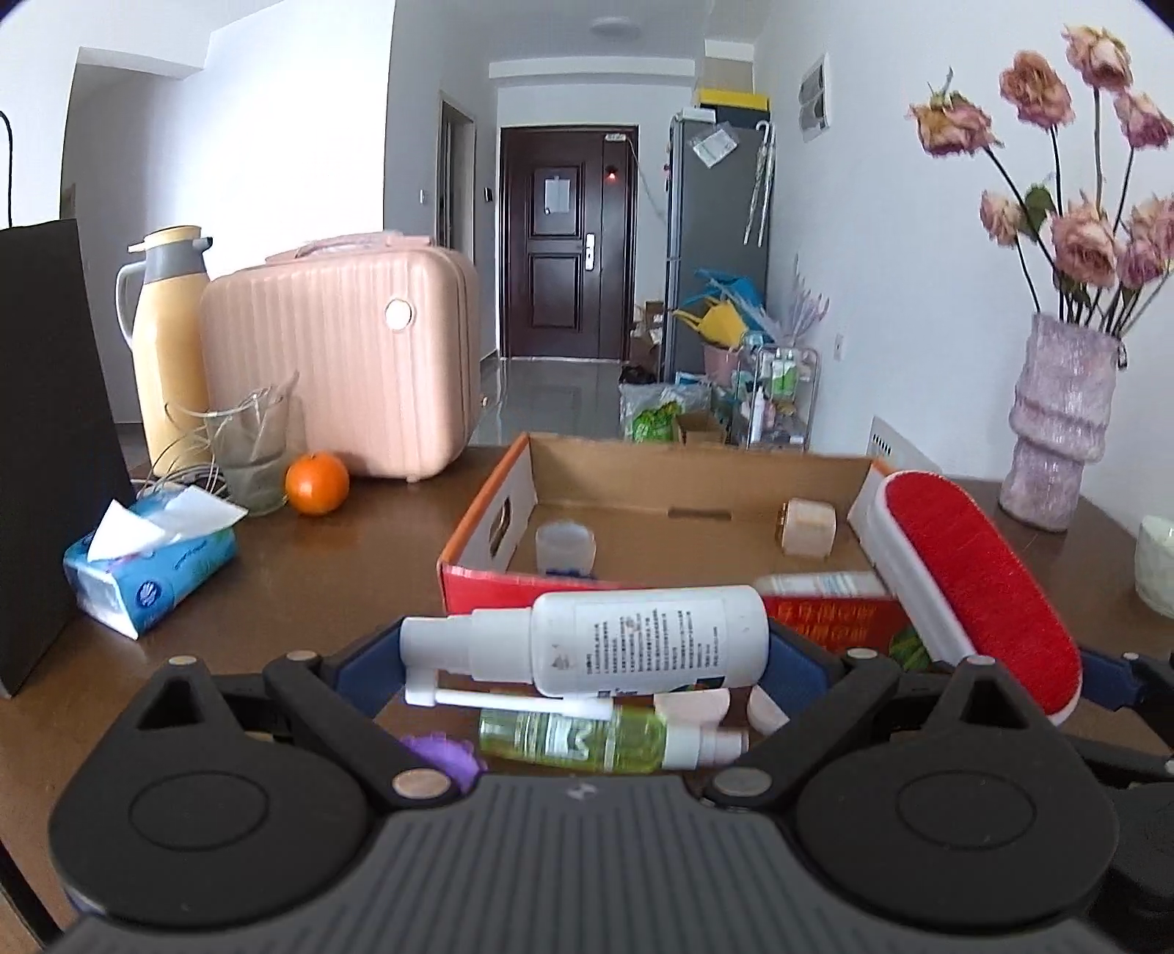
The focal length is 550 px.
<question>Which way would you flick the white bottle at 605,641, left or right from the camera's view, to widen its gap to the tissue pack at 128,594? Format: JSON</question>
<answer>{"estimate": "right"}</answer>
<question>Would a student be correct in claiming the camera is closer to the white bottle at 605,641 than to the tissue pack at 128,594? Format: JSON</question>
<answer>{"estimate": "yes"}</answer>
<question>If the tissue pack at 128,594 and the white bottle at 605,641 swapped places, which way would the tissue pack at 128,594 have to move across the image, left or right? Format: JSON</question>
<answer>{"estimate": "right"}</answer>
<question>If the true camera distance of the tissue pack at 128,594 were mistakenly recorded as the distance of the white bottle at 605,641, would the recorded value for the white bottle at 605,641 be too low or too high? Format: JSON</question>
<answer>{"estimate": "too high"}</answer>
